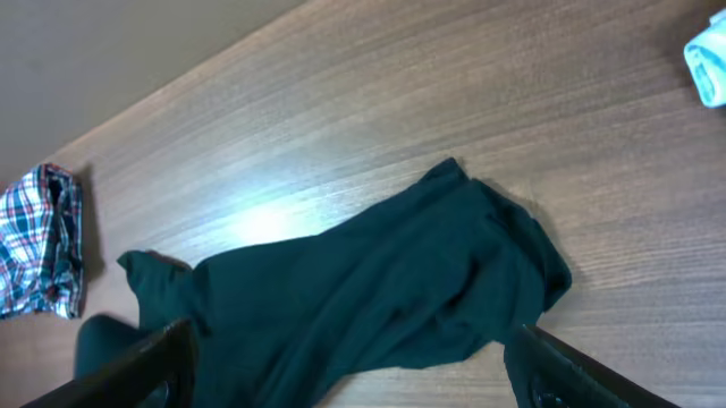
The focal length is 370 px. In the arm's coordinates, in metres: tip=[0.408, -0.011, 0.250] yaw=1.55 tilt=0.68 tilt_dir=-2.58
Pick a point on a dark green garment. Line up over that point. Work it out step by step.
Dark green garment: pixel (389, 292)
Spot straight below the gripper: (477, 276)
Offset right in the image ≈ -0.080 m
Offset up in the image ≈ -0.018 m
Image right, in the arm's axes = (cos(yaw), sin(yaw)) = (cos(1.55), sin(1.55)) = (0.021, 1.000)
Image up, in the arm's axes = (-sin(yaw), cos(yaw)) = (-1.000, 0.021)
Move = offset right · image right + offset up · image up = -0.080 · (0.021, 1.000) + (-0.018) · (-1.000, 0.021) = (0.016, -0.080) m
New position = tip + move = (0.408, -0.011) + (0.016, -0.080) = (0.424, -0.091) m
Distance to move = √(0.016² + (-0.080)²) = 0.082 m
Already lined up (within 0.02 m)? 0.082 ≥ 0.02, so no
